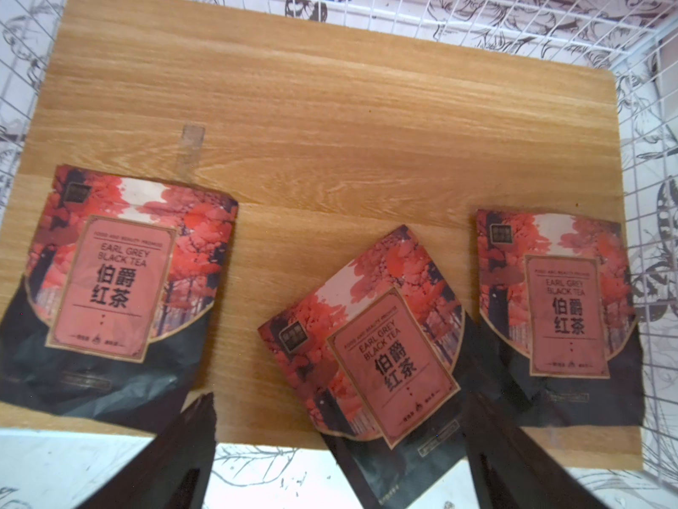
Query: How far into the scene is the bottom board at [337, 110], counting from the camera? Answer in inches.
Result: 5.7
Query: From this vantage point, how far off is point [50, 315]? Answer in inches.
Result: 4.4
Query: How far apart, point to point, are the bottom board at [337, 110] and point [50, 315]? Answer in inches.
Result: 5.8
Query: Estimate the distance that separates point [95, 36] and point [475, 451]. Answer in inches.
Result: 9.1
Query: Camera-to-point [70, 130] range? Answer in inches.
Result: 5.1
